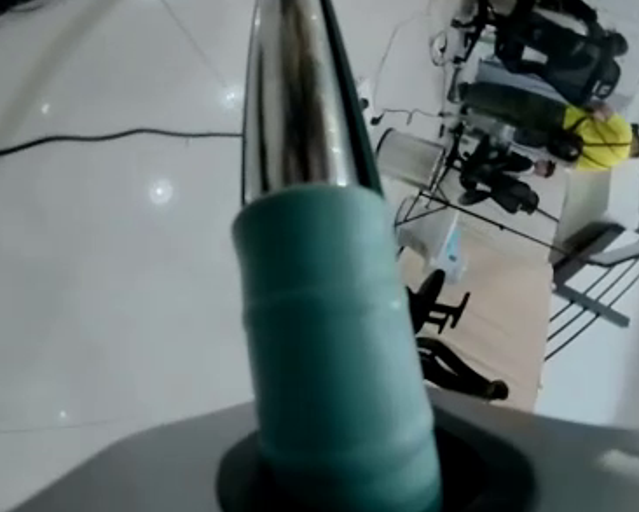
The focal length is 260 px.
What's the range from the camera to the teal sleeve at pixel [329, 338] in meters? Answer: 0.06m
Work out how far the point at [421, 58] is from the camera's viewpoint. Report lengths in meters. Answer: 1.08m
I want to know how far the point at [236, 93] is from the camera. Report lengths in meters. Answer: 0.48m
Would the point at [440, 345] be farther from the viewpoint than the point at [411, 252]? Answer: no
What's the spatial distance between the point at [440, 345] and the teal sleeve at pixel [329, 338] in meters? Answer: 1.68m
